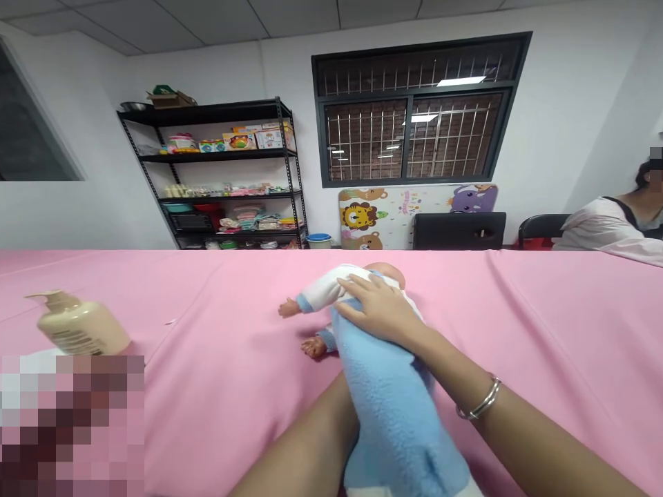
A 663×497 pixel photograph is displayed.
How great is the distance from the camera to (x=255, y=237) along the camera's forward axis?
2472 mm

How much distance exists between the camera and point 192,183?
241.2cm

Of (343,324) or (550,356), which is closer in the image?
(343,324)

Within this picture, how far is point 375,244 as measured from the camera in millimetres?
2390

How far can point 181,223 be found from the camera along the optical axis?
8.372 feet

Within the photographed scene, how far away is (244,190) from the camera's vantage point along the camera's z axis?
2.16 meters

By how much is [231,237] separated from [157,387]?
253.6 centimetres

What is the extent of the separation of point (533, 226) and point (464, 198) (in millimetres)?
1163

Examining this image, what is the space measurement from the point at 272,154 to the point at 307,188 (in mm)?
503

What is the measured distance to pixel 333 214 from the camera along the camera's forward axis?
229.5 cm

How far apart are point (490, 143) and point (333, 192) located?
5.286 feet

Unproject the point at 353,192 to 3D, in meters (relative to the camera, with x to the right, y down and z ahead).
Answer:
(0.226, -0.743, 2.204)

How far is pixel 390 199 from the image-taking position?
2271 millimetres

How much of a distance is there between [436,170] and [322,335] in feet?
9.28

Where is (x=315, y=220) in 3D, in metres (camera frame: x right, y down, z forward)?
(-0.175, -0.413, 2.413)

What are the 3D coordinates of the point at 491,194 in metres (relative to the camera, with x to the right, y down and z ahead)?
(1.708, -0.764, 2.329)

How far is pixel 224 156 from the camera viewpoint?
202.5 cm

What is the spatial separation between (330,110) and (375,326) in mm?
2509

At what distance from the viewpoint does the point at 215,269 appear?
2.445ft
